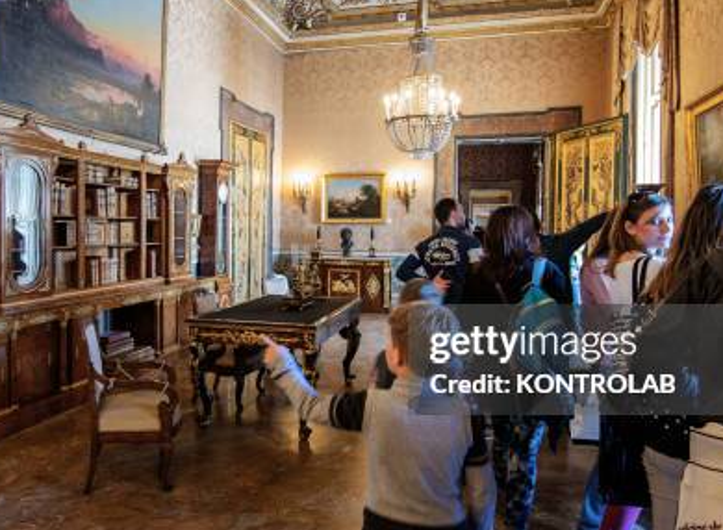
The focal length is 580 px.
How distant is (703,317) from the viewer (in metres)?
1.73

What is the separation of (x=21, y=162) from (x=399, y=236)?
7486mm

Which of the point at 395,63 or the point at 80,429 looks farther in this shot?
the point at 395,63

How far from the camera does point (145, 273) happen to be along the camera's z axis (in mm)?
6602

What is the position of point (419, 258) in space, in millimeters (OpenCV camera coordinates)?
(407, -56, 4233)

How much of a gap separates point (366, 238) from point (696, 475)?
965 centimetres

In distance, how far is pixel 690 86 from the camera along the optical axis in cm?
561

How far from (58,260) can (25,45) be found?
2.02 meters

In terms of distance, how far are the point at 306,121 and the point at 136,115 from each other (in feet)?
16.7

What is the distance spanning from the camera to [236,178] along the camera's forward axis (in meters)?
9.48

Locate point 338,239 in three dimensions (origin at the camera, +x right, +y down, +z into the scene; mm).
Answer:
(-480, -505, 11253)

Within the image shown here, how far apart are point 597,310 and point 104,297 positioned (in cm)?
448

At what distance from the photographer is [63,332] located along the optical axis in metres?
4.95

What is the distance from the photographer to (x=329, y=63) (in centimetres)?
1119

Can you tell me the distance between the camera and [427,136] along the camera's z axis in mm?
7655

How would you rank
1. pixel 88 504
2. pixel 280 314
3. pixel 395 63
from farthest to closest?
pixel 395 63 → pixel 280 314 → pixel 88 504

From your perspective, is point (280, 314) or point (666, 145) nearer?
point (280, 314)

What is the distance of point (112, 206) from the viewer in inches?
236

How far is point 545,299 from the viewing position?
2944mm

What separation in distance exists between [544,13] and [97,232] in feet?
28.0

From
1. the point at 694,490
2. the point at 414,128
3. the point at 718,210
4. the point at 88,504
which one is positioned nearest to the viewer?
the point at 694,490

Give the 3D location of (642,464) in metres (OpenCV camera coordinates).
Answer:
(1.02, 0.72, 2.29)

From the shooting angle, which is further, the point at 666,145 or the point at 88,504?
the point at 666,145
